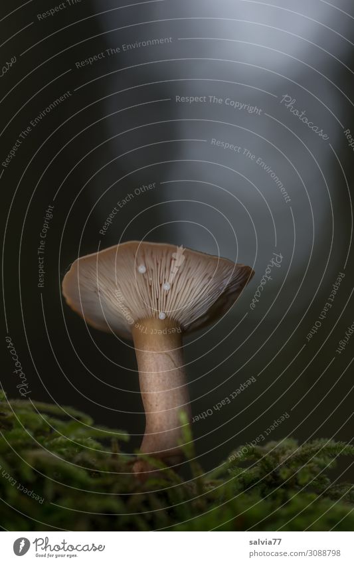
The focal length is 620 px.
- the mushroom stem at [161, 388] vs the mushroom at [156, 321] bigger: The mushroom.
- range to the mushroom stem at [161, 388]: 17 cm.
